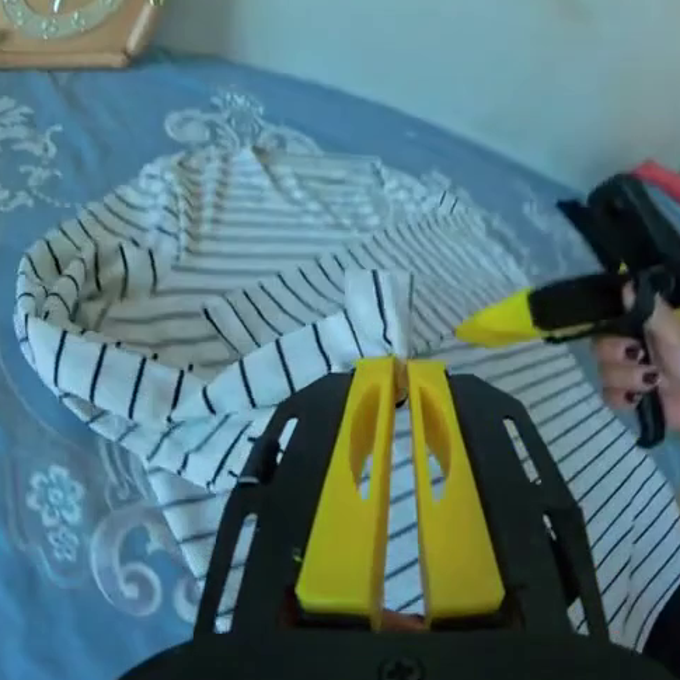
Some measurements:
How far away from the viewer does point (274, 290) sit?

49.9 cm.

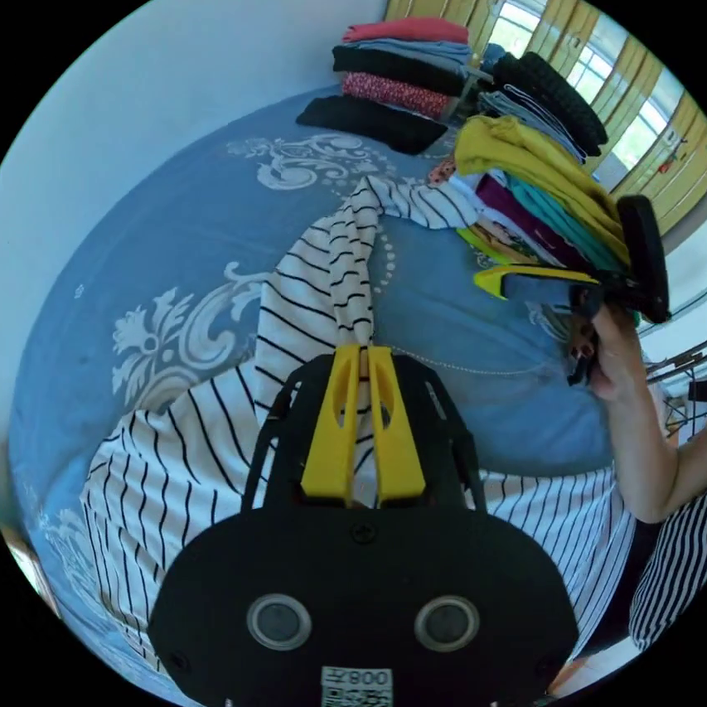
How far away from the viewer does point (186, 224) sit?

32.6 cm.

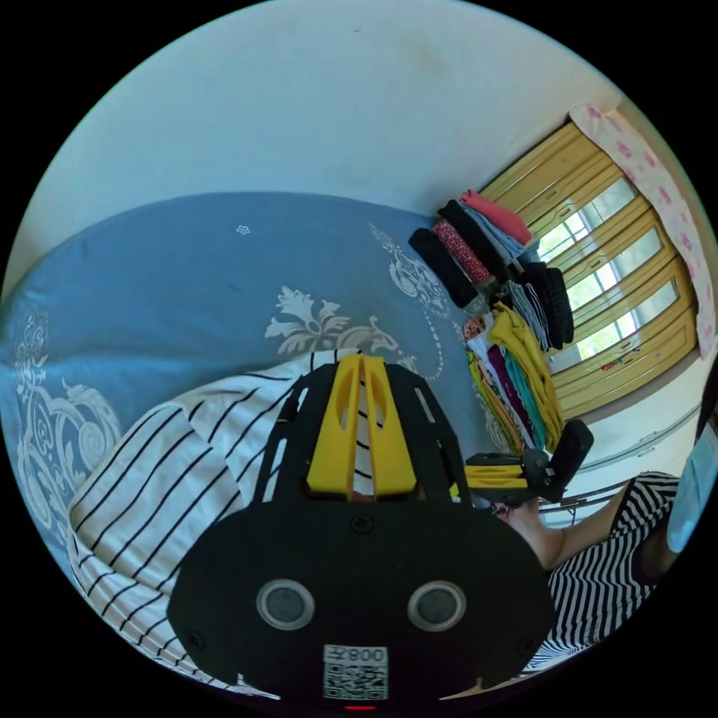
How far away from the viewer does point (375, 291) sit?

53.8 cm.

